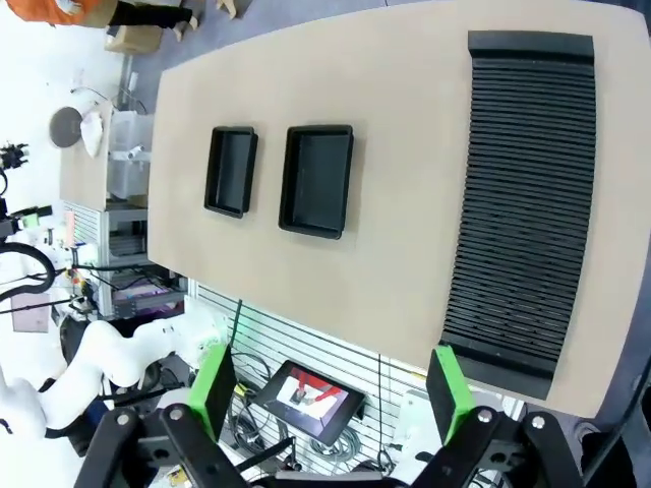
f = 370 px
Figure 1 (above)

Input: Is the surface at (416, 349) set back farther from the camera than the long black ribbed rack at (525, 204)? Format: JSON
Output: {"estimate": true}
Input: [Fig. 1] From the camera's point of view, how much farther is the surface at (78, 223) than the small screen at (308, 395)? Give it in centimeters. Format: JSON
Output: {"estimate_cm": 116.0}
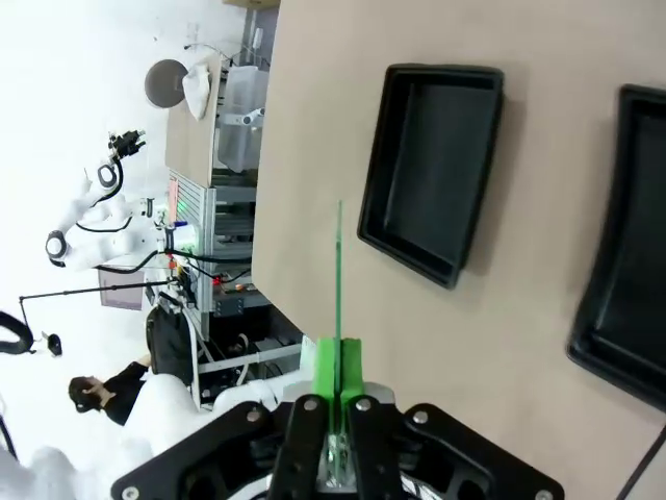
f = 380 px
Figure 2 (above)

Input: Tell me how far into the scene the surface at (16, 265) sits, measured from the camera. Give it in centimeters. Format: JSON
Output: {"estimate_cm": 224.9}
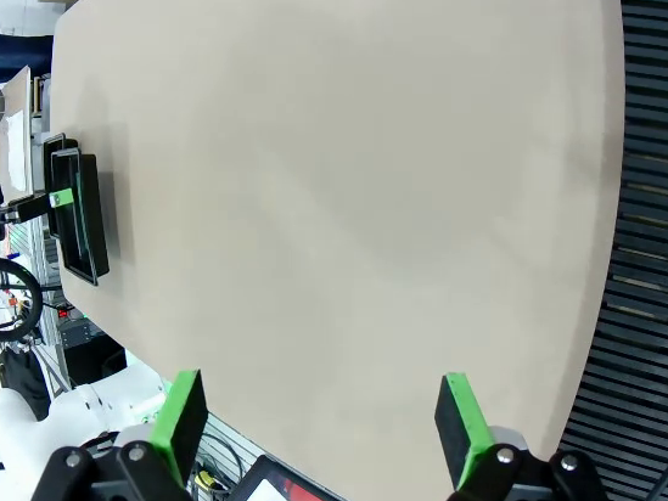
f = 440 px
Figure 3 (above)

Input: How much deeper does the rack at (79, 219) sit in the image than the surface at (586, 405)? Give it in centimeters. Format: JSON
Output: {"estimate_cm": 37.3}
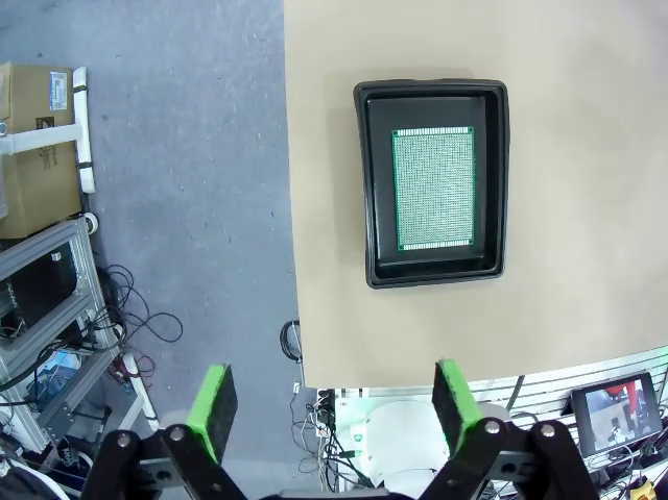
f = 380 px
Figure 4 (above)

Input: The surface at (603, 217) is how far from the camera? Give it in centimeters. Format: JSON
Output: {"estimate_cm": 35.9}
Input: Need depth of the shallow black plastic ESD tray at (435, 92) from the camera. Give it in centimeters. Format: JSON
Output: {"estimate_cm": 30.3}
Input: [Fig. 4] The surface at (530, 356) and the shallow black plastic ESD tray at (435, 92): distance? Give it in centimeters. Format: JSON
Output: {"estimate_cm": 34.2}
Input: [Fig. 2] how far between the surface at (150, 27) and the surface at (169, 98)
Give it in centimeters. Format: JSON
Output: {"estimate_cm": 152.2}
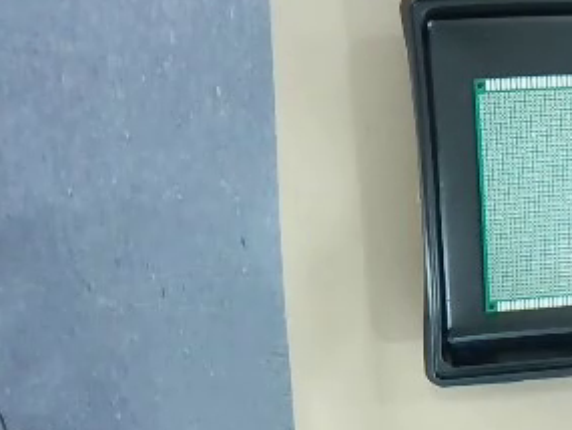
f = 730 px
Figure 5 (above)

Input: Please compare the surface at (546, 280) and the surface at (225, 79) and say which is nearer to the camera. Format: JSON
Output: {"estimate": "surface at (546, 280)"}
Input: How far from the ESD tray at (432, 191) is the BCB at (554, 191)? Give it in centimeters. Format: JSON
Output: {"estimate_cm": 7.3}
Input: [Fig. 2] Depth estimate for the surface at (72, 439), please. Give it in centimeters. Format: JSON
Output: {"estimate_cm": 253.5}
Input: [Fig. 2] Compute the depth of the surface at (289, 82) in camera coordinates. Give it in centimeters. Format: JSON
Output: {"estimate_cm": 57.2}
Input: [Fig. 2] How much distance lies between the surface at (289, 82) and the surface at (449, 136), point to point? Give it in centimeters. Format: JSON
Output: {"estimate_cm": 35.2}
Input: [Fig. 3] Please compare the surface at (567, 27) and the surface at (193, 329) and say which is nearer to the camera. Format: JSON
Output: {"estimate": "surface at (567, 27)"}
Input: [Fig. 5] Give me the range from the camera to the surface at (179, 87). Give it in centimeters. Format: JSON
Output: {"estimate_cm": 123.6}
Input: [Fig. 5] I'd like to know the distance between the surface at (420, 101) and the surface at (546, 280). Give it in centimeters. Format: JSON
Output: {"estimate_cm": 12.0}
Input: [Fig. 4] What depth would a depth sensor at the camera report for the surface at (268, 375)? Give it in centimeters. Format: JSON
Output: {"estimate_cm": 152.7}
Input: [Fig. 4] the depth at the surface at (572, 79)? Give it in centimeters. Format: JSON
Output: {"estimate_cm": 30.7}
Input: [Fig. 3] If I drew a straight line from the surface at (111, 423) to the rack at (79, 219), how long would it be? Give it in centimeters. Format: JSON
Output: {"estimate_cm": 44.9}
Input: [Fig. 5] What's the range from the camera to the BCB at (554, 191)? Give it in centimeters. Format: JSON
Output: {"estimate_cm": 34.6}
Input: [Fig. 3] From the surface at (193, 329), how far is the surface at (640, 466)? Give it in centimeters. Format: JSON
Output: {"estimate_cm": 45.9}
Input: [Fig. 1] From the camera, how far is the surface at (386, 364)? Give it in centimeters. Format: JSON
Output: {"estimate_cm": 75.0}
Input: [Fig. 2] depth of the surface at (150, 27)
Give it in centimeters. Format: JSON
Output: {"estimate_cm": 239.3}
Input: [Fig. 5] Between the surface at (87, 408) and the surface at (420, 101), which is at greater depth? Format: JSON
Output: {"estimate": "surface at (87, 408)"}
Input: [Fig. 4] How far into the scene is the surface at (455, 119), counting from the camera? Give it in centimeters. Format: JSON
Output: {"estimate_cm": 32.7}
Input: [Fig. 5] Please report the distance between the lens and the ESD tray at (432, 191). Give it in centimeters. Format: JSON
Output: {"estimate_cm": 32.1}
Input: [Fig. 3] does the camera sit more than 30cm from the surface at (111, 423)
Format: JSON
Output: {"estimate": true}
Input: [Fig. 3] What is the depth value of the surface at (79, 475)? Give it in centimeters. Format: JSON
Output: {"estimate_cm": 7.9}
